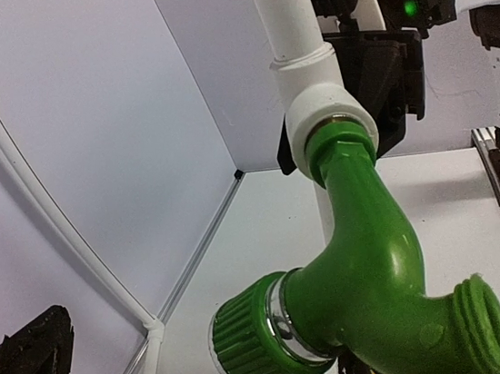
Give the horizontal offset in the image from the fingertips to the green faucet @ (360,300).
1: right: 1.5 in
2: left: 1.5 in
1
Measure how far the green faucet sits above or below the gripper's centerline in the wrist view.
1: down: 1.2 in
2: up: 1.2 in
2
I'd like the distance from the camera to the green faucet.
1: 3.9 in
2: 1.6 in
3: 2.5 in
3
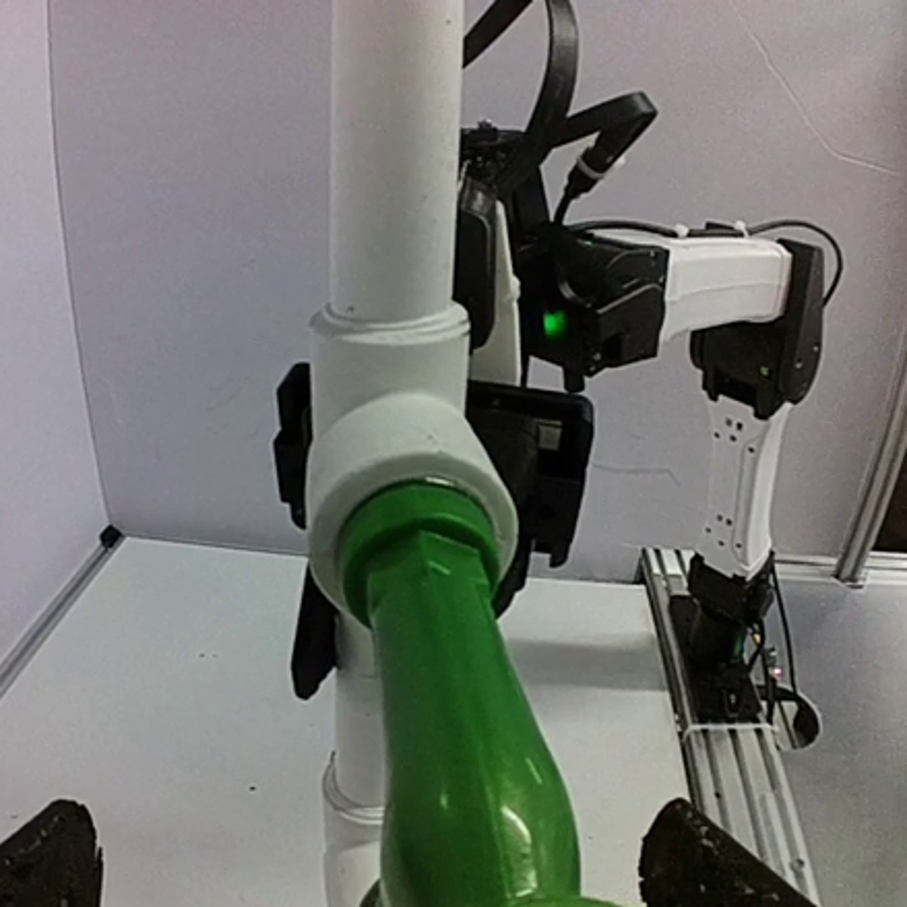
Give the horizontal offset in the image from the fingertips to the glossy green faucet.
right: 0.4 in
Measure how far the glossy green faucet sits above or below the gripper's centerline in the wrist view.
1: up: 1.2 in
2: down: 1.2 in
1
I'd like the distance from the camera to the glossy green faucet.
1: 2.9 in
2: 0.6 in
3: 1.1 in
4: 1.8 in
1
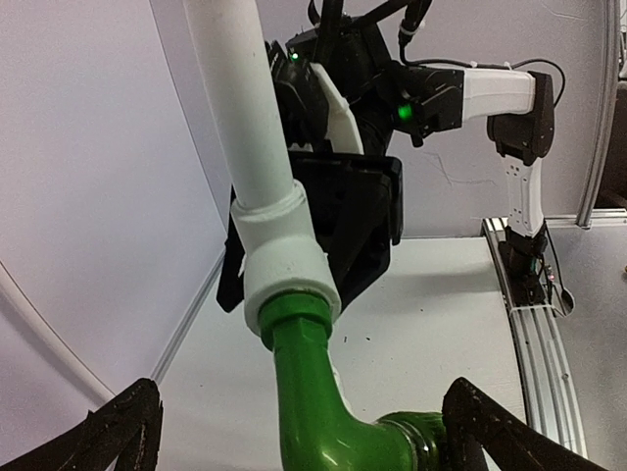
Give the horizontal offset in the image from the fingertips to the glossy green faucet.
right: 0.2 in
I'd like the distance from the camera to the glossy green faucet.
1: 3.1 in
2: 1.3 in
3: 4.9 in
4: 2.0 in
1
